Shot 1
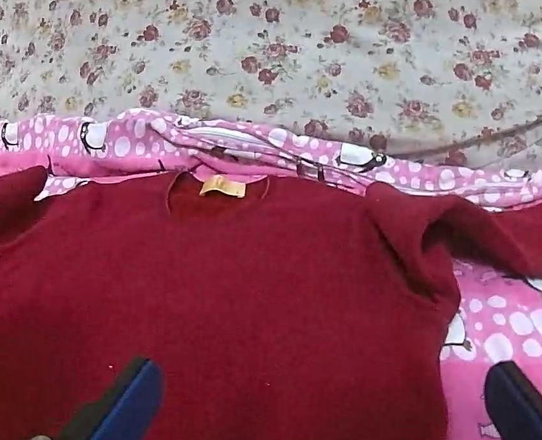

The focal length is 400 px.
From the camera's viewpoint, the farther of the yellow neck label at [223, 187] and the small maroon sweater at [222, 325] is the yellow neck label.
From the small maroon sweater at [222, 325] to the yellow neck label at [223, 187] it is 20 centimeters.
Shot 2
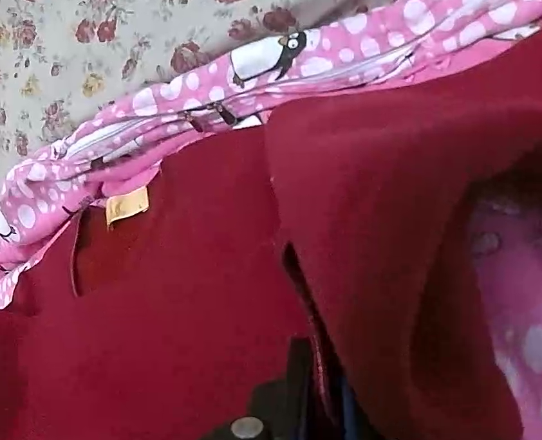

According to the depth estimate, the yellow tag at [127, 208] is 27 centimeters from the camera.
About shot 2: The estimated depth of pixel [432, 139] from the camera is 7 centimeters.
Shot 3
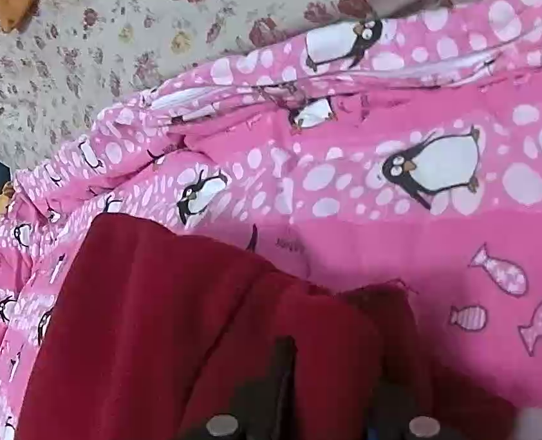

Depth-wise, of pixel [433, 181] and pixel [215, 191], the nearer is pixel [433, 181].
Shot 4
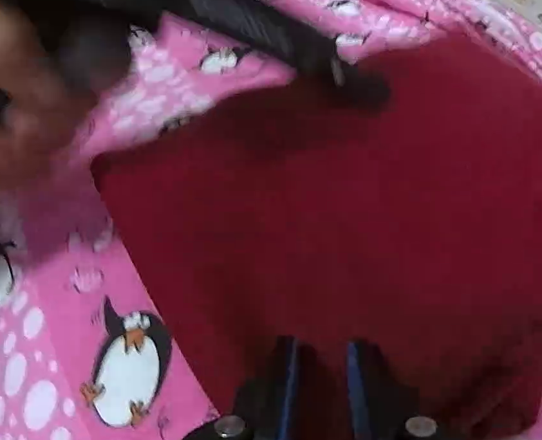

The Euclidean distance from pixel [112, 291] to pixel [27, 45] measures 11 centimeters.
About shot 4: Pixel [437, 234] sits 14 centimeters from the camera.
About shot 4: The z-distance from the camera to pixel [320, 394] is 12 centimeters.
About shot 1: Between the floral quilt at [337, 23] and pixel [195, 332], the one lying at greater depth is the floral quilt at [337, 23].
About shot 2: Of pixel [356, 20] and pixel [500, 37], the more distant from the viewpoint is pixel [356, 20].
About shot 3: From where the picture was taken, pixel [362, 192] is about 19 centimeters away.
